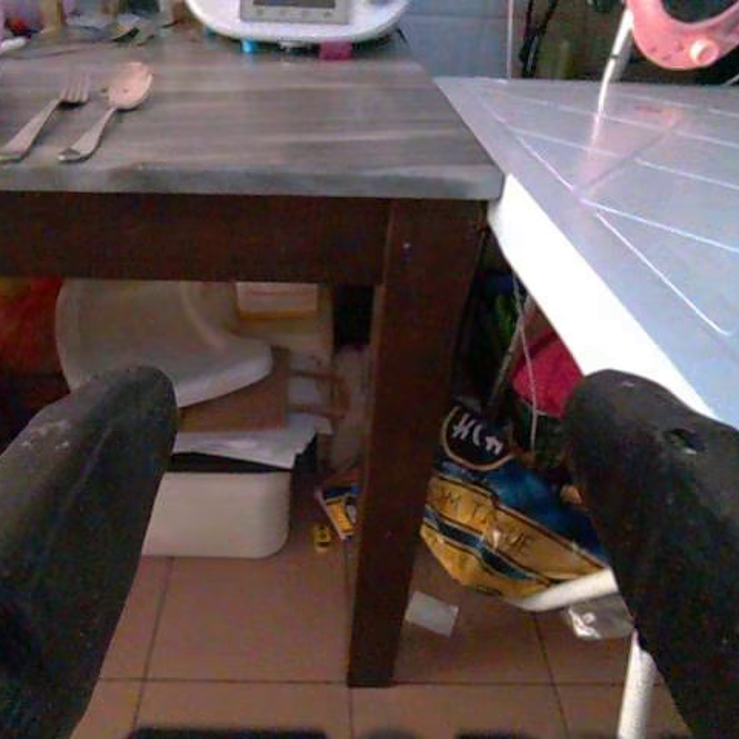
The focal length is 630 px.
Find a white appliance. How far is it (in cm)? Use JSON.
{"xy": [270, 22], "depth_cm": 69.7}
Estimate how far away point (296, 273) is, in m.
0.457
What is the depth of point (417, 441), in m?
0.551
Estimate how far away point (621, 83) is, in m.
0.647
